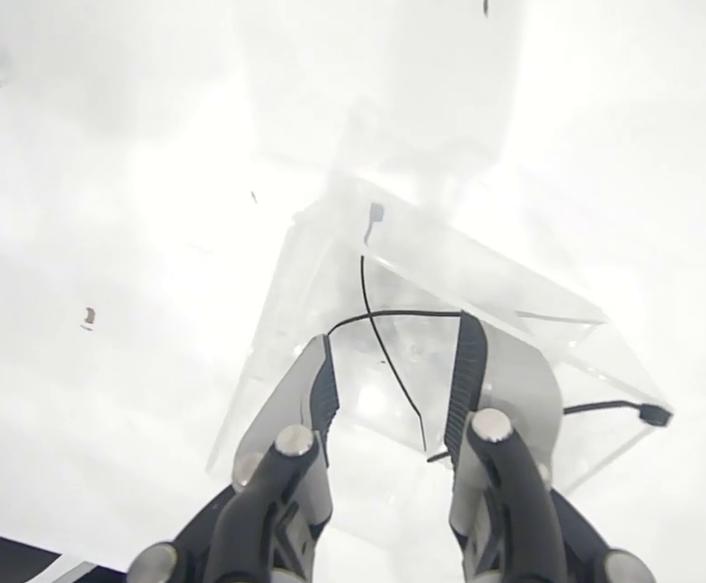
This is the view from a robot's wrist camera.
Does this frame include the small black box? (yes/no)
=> No.
which one is more distant point (705, 447) or point (508, 370)
=> Point (705, 447).
Locate a white table and estimate the distance from the camera (centimetres).
=> (7, 158), 14 cm
